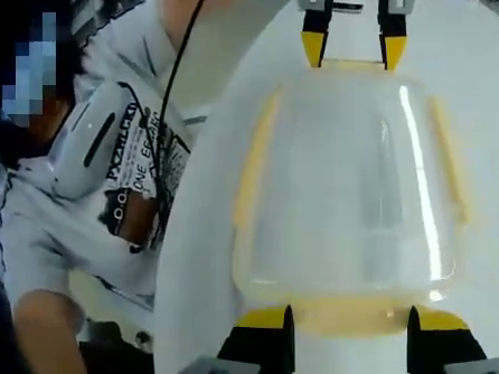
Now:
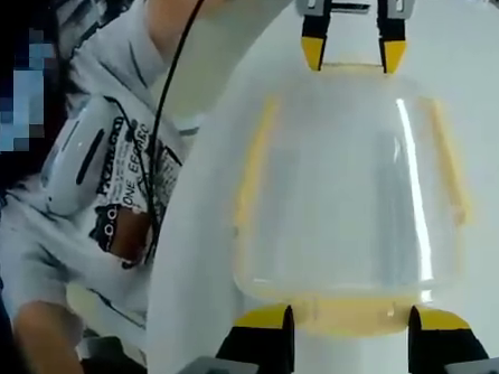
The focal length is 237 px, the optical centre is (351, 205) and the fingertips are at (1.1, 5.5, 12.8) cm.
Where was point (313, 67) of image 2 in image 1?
[314, 64]
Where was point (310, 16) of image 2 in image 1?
[312, 10]
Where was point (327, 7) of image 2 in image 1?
[328, 2]
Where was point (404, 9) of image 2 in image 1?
[405, 5]
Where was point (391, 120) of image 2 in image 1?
[391, 117]
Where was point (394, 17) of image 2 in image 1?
[395, 12]
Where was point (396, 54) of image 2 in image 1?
[397, 50]
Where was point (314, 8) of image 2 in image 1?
[316, 3]
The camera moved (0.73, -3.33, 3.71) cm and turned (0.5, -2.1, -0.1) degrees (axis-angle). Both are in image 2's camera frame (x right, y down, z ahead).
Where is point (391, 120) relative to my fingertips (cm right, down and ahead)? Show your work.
Same point in image 1: (391, 117)
Lens distortion: too large to triangulate
Depth ≈ 26.6 cm
Right of the camera ≈ 4.7 cm
Down from the camera ≈ -10.1 cm
From the fingertips = (right, down, depth) − fingertips = (4.7, -10.1, 26.6) − (1.1, 5.5, 12.8) = (3.6, -15.6, 13.8) cm
Would closing now pinch that exact spot? no
